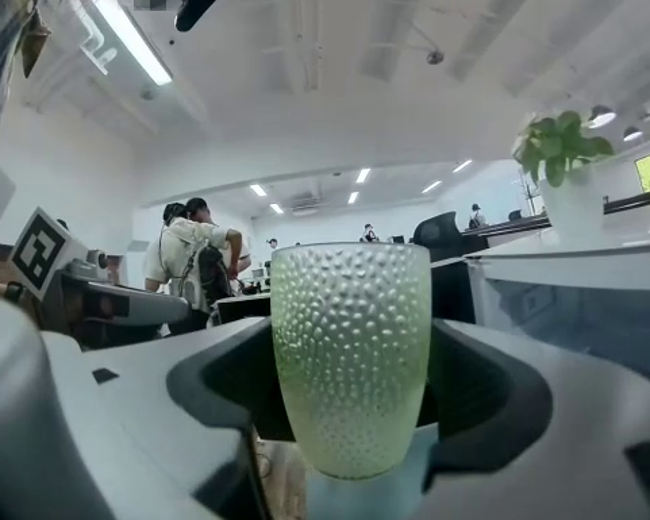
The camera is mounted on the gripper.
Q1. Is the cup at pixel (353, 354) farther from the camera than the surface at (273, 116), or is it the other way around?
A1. surface at (273, 116)

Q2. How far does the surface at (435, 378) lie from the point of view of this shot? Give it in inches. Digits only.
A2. 3.0

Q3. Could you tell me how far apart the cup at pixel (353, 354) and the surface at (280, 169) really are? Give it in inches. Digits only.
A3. 109.9

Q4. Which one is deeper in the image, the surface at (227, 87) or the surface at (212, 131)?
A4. surface at (212, 131)

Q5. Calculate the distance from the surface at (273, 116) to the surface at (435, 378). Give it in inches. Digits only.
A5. 127.2

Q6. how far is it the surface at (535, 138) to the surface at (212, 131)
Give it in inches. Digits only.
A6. 134.0

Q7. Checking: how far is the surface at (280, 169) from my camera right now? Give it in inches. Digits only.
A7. 98.8

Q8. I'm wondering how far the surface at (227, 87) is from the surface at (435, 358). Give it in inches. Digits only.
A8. 130.7

